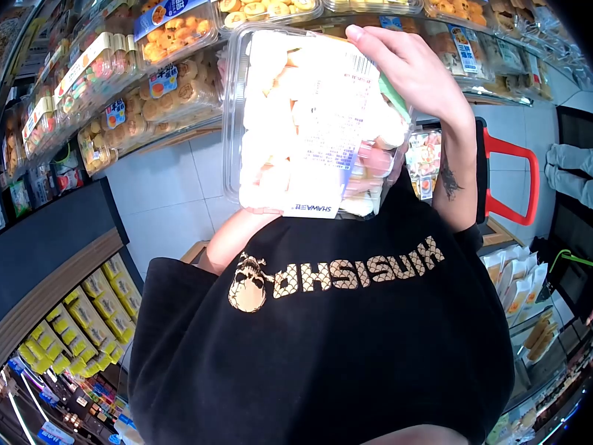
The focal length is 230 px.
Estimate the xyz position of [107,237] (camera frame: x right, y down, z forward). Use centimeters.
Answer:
(-152.6, 11.7, 137.3)

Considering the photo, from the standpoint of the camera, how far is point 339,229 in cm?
27.2

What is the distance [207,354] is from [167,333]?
0.066 metres

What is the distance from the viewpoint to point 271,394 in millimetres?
133

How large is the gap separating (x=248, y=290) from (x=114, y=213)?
1922 millimetres

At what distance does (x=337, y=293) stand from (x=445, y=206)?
0.184 metres

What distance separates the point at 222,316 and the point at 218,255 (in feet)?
0.446

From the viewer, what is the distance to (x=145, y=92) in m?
0.476

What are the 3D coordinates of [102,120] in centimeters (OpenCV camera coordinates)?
(-67.9, -37.1, 52.4)

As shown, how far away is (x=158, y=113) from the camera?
510 millimetres

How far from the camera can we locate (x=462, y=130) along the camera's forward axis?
0.153m

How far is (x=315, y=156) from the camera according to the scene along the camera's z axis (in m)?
0.209

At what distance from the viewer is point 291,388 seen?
13.7 centimetres

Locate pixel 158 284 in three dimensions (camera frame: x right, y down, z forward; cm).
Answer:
(-16.9, 7.7, 23.6)

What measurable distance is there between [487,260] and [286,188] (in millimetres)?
966

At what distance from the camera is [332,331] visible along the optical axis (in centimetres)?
17.4

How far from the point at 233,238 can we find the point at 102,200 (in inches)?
69.67

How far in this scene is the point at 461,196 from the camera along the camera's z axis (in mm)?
223
